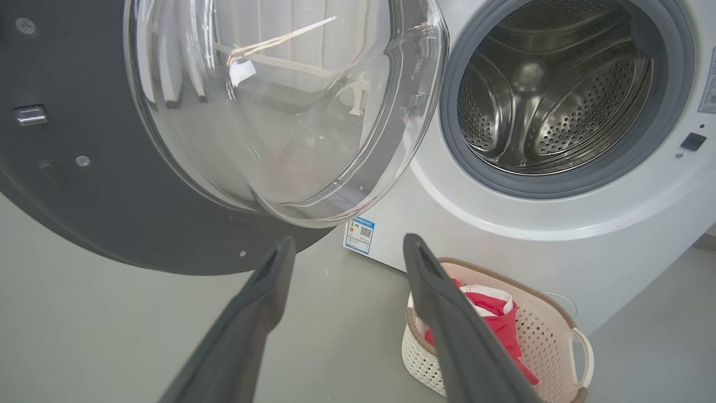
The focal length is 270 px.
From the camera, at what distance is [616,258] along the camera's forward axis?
0.46m

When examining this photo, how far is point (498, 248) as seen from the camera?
0.57 meters

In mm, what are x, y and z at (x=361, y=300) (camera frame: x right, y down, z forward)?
(7, 197, 611)

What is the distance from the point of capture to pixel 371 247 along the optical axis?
0.70m

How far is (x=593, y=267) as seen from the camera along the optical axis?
1.593 feet

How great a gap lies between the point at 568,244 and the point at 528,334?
0.22 meters

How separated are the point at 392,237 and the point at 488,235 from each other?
22.3cm

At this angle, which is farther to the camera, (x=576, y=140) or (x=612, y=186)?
(x=576, y=140)

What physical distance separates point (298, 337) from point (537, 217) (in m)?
0.51

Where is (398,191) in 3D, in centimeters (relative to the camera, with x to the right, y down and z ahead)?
(9.2, -5.2, 62.7)

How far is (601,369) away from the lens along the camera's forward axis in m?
0.60

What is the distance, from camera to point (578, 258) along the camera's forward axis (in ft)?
1.62

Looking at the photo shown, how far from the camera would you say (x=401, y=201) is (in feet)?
2.12

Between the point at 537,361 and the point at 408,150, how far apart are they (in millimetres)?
510

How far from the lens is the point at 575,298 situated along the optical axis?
0.53 meters

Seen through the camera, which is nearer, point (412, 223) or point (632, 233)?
point (632, 233)

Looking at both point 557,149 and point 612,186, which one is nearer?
point 612,186

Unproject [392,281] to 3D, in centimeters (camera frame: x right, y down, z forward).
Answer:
(8.3, 16.7, 66.5)

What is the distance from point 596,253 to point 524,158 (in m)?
0.39

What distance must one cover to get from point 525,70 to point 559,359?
0.69 meters

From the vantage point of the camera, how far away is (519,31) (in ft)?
2.18
